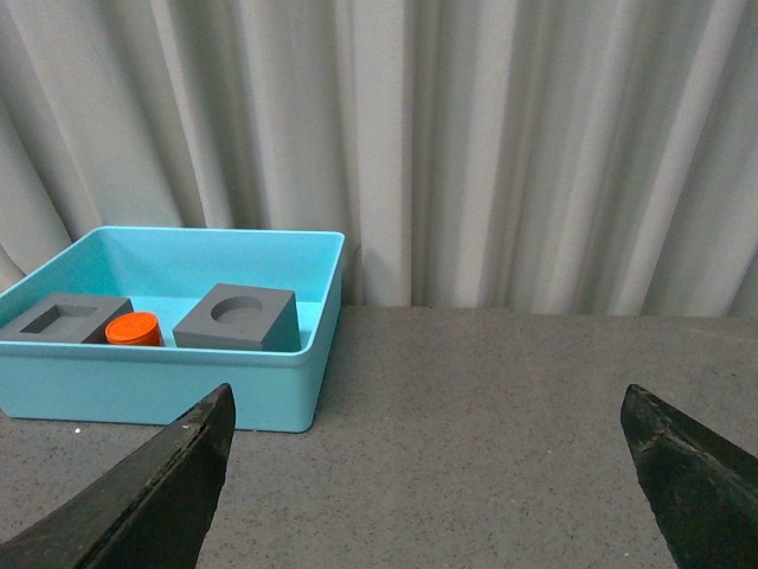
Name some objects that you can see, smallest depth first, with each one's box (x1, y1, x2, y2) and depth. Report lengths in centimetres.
- orange cylinder: [105, 312, 162, 346], 43.7 cm
- gray block: [0, 293, 133, 344], 47.9 cm
- gray block: [173, 283, 301, 352], 47.9 cm
- light blue bin: [0, 228, 345, 433], 61.4 cm

